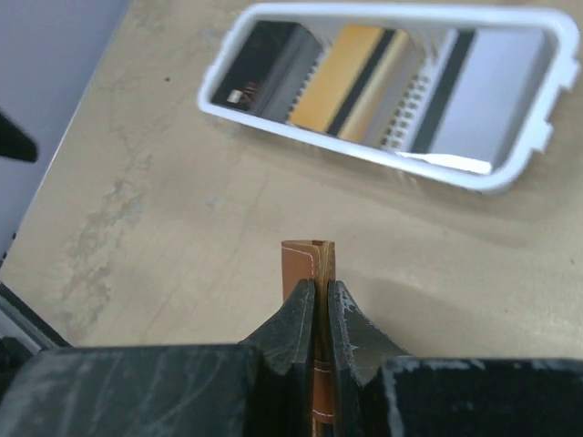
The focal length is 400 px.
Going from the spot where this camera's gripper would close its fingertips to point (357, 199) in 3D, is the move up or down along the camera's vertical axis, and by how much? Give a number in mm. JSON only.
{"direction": "up", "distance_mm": 41}

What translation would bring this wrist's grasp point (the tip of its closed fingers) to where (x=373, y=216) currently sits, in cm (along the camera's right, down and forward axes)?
(4.3, -3.0, 11.8)

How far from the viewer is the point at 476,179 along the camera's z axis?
0.629 feet

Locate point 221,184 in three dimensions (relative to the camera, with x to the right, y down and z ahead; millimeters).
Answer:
(-61, -30, 361)

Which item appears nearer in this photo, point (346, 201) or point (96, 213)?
point (346, 201)

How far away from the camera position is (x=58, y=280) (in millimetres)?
465

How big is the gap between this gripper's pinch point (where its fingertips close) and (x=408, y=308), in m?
0.106

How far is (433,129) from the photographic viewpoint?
219 millimetres

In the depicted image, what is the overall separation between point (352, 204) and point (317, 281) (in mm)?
149

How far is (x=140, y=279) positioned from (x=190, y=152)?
0.430ft

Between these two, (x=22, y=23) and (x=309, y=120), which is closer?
(x=309, y=120)

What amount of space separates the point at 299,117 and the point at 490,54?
12.8 cm

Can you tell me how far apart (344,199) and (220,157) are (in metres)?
0.145

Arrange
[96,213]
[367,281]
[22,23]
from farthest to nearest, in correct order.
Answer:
[22,23] → [96,213] → [367,281]

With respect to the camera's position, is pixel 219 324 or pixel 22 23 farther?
pixel 22 23

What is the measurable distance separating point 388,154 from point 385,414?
209mm

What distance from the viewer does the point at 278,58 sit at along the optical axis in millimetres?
317

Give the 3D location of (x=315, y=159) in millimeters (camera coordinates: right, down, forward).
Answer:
(19, -46, 309)

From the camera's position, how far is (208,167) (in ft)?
1.245

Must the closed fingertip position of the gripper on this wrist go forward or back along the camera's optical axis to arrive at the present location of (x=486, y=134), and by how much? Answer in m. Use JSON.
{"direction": "forward", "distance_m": 0.053}

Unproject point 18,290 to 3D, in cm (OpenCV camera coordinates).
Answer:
(-33.1, 8.9, 51.1)

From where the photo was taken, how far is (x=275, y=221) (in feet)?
1.024

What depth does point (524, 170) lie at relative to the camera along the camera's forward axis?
218 millimetres

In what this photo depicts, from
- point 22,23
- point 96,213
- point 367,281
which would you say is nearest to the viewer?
point 367,281

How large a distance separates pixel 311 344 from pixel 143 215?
1.178ft

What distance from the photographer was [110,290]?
404 mm

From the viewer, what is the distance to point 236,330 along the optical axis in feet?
0.988
